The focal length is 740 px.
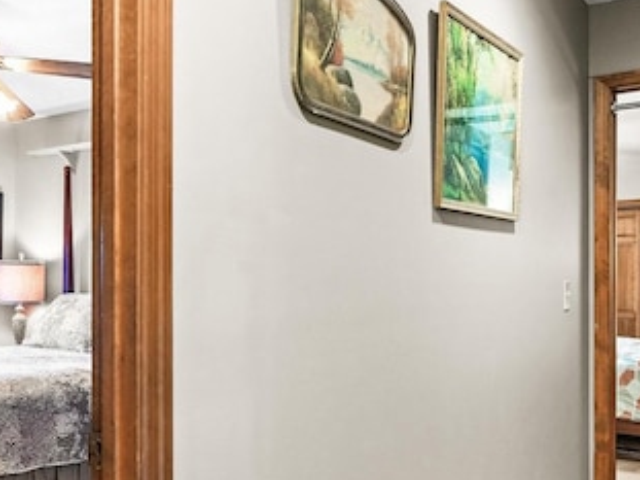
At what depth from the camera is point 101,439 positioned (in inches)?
43.9

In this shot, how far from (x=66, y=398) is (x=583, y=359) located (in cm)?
222

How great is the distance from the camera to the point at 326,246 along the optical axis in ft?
5.19

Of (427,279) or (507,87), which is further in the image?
(507,87)

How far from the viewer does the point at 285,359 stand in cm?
143

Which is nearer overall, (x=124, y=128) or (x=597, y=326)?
(x=124, y=128)

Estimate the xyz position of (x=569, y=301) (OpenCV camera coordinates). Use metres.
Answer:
(0.97, 0.25, 3.14)

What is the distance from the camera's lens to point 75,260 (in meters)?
5.27

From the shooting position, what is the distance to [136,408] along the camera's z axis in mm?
1099

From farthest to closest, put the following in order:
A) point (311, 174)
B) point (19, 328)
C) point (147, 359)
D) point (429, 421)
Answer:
point (19, 328) → point (429, 421) → point (311, 174) → point (147, 359)

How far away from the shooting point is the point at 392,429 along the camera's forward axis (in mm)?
1807

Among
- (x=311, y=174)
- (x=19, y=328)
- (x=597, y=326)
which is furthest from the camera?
(x=19, y=328)

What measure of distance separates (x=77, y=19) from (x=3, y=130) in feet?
7.36

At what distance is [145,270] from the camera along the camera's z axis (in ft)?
3.65

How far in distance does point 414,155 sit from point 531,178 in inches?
37.9

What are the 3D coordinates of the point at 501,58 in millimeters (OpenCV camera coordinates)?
(539, -548, 2461)

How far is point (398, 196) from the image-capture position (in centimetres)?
188

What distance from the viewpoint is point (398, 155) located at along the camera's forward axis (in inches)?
74.1

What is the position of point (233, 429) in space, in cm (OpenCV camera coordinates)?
(-15, 33, 129)

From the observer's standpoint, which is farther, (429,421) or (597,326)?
(597,326)

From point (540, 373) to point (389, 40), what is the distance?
4.90ft

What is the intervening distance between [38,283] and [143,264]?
449 centimetres

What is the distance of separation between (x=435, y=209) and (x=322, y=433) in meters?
0.77
